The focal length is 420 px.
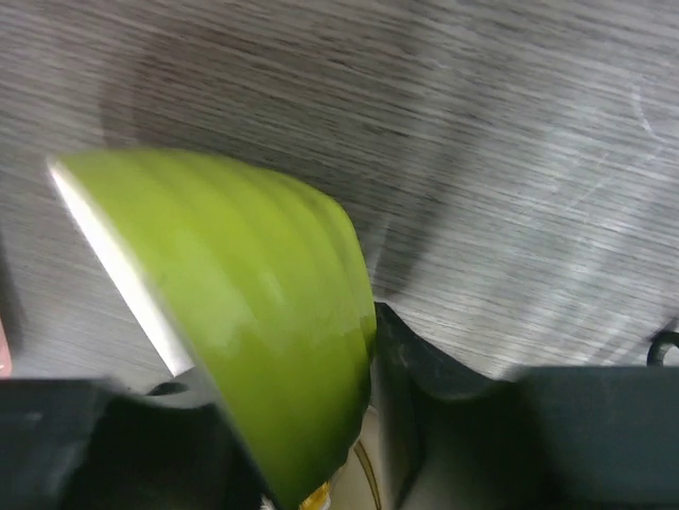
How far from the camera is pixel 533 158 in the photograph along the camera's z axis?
0.111 metres

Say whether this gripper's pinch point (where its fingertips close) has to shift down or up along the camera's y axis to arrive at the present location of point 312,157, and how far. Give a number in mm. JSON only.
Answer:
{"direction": "up", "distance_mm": 48}

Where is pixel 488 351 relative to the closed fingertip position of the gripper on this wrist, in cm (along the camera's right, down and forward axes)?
(6.2, 1.9, 1.5)

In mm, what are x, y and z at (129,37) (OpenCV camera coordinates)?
(-58, -61, 114)

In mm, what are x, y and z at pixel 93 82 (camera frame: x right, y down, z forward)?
(-75, -53, 126)

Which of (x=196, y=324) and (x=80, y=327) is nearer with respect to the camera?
(x=196, y=324)

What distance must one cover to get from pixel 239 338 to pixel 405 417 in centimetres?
3.7

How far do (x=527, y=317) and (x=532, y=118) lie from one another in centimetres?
7.3

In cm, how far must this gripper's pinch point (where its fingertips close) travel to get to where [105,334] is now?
14.4

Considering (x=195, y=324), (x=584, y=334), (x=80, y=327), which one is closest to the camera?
(x=195, y=324)

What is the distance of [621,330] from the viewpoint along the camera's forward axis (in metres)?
0.143

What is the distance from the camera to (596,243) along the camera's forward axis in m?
0.123

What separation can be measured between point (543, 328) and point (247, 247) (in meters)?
0.117

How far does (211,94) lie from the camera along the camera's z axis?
0.120 m

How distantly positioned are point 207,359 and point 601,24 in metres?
0.107

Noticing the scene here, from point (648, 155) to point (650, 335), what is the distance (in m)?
0.070

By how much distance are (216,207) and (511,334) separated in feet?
0.394

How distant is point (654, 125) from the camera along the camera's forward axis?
0.100 metres

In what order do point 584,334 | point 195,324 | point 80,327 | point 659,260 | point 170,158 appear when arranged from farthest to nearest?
point 80,327
point 584,334
point 659,260
point 170,158
point 195,324

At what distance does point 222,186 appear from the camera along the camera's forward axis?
9.1 centimetres

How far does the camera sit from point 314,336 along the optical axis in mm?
93

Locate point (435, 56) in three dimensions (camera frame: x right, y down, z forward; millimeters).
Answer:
(23, -49, 101)

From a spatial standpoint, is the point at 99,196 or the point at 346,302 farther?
the point at 346,302

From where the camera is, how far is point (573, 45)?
0.093m

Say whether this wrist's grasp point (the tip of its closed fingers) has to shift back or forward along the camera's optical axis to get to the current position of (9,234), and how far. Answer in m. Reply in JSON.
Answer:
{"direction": "forward", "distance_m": 0.035}

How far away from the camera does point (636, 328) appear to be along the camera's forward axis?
14.1 centimetres

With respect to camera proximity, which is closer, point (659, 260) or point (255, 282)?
point (255, 282)
